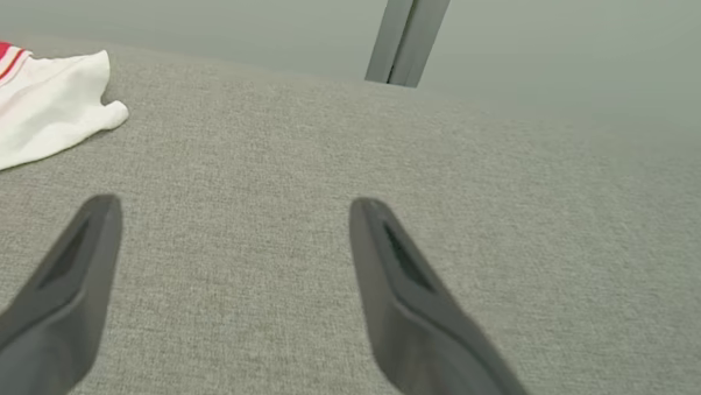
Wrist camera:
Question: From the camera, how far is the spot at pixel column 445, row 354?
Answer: 3 inches

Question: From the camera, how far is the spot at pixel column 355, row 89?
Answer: 18 inches

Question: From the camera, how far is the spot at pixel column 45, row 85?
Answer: 11 inches

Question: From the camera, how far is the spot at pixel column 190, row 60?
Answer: 17 inches

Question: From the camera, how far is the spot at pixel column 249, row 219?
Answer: 11 inches

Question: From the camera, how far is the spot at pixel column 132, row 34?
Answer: 28 inches

